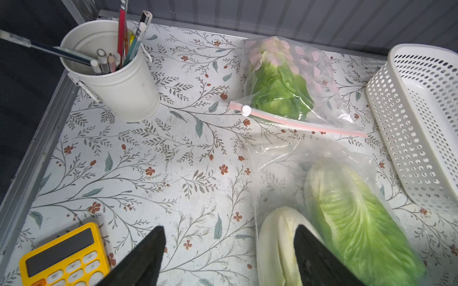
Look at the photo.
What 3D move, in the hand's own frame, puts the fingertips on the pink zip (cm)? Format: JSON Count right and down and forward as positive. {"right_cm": 1.3, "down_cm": -1.8, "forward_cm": 20.7}
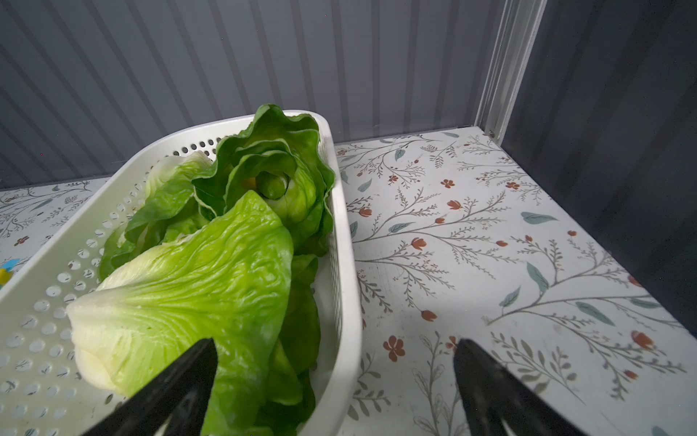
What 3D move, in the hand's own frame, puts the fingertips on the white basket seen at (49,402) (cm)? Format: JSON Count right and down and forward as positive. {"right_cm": -20.2, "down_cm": 9.8, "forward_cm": 3.3}
